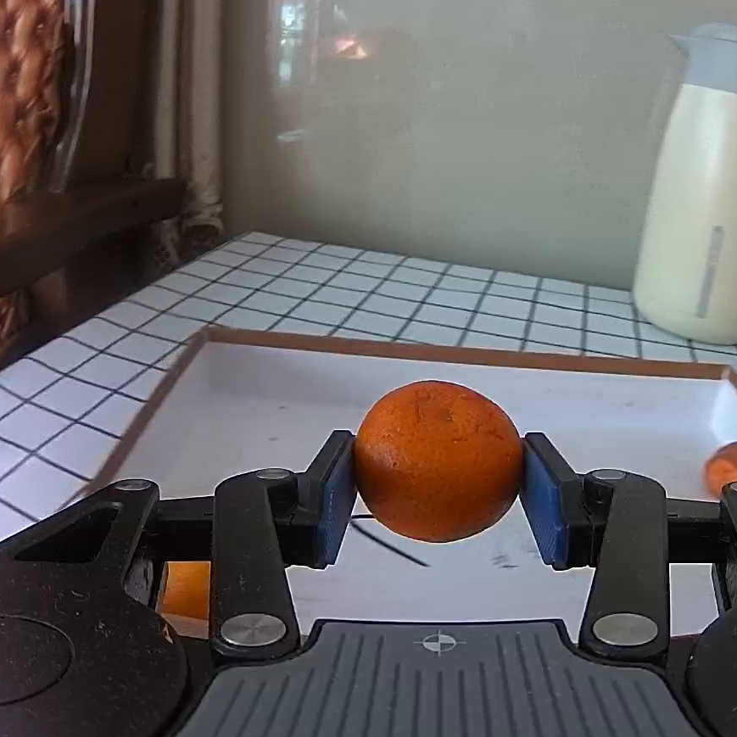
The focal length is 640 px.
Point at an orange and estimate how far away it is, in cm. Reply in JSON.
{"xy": [438, 452], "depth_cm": 12.9}
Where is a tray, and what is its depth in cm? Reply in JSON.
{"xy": [239, 403], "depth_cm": 36.9}
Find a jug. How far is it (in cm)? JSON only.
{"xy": [720, 208], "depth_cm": 48.8}
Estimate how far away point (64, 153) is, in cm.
54.9
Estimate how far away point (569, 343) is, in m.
0.509
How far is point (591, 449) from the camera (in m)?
0.359
